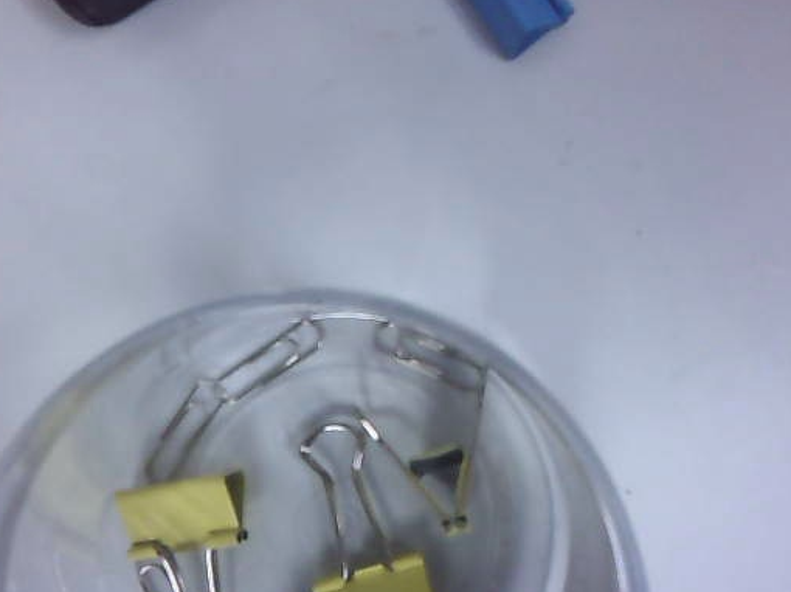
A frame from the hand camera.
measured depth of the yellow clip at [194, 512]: 152 millimetres
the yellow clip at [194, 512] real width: 15 millimetres
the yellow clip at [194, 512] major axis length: 26 millimetres
